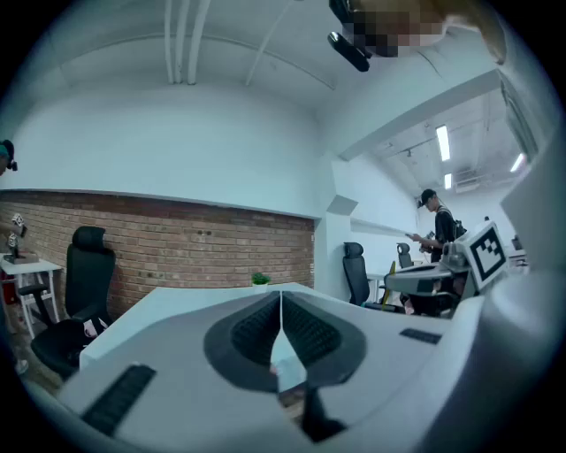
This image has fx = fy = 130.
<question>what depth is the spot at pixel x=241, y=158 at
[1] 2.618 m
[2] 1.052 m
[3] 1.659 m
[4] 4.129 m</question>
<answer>[2] 1.052 m</answer>
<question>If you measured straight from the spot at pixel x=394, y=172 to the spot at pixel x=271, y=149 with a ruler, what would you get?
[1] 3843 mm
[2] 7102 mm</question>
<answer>[1] 3843 mm</answer>
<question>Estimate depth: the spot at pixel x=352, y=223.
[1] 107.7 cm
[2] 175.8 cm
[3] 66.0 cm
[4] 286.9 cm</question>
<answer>[2] 175.8 cm</answer>
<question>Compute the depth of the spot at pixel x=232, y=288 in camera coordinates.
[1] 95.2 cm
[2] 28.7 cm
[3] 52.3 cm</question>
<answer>[1] 95.2 cm</answer>
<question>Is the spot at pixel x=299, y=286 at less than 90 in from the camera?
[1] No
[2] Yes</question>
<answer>[2] Yes</answer>
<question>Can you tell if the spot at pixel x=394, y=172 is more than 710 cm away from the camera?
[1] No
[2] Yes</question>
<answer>[1] No</answer>
